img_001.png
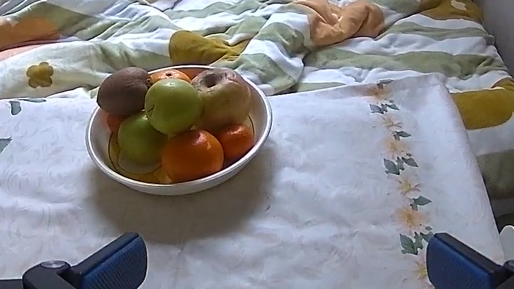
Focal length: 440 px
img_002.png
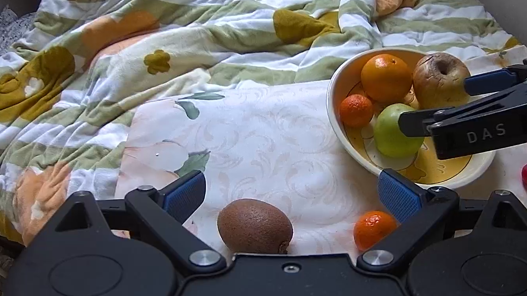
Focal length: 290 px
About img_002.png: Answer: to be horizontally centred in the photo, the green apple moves left.
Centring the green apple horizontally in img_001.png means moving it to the right.
